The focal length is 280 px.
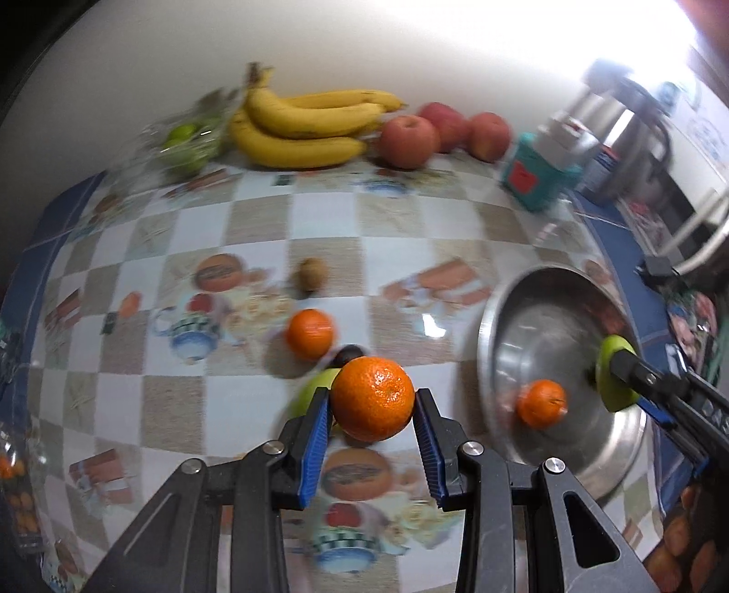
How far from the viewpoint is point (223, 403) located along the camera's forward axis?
182 mm

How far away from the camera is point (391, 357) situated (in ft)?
0.693

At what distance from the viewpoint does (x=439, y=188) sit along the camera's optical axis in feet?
0.972

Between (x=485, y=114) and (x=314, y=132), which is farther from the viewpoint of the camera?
(x=485, y=114)

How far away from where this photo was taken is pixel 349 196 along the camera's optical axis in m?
0.272

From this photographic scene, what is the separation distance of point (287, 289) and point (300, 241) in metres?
0.051

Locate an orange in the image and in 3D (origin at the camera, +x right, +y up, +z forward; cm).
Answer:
(372, 398), at (0.1, -2.9, 10.4)

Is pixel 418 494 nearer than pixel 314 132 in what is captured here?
Yes

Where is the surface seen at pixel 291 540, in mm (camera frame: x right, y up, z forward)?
(-54, -153, 146)

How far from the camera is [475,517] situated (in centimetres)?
5.1

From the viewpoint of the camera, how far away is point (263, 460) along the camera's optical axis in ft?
0.228

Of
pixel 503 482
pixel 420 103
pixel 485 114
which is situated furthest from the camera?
pixel 420 103

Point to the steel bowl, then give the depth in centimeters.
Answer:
(501, 329), 22.0 centimeters

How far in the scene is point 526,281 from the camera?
22.4cm

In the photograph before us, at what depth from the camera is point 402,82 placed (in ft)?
0.972

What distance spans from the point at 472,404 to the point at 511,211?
9.67 inches

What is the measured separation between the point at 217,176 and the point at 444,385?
34.4 cm

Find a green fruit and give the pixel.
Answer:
(305, 397)

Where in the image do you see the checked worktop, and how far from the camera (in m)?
[237,402], 0.184 m

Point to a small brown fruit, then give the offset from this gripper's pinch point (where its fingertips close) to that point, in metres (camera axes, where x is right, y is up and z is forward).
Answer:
(311, 274), offset (-0.044, 0.071, 0.078)

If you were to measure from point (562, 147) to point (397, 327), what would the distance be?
10.52 inches

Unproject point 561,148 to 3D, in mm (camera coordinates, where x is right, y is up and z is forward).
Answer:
(207, 186, 206)
